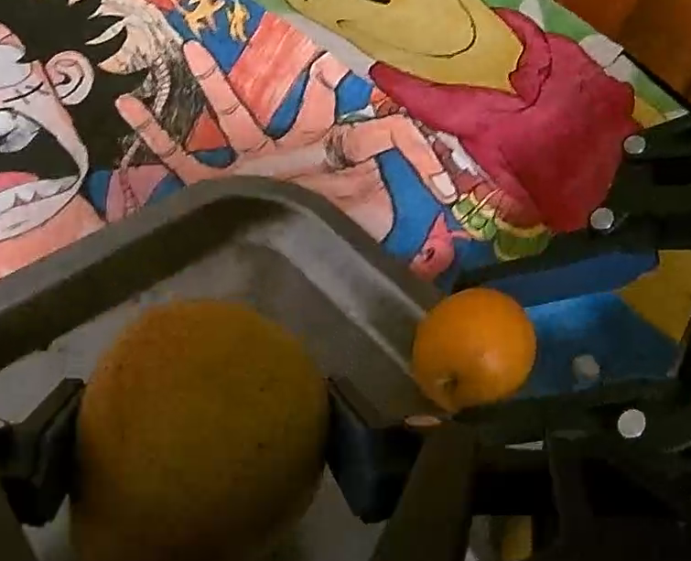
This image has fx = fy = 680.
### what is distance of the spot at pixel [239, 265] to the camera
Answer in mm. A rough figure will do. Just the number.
226

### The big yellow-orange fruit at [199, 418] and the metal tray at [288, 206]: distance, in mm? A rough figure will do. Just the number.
123

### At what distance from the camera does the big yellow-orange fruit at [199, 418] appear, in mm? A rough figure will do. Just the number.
121

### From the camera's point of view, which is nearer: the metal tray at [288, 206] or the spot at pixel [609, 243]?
spot at pixel [609, 243]

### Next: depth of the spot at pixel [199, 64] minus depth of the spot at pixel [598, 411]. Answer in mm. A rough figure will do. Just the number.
115

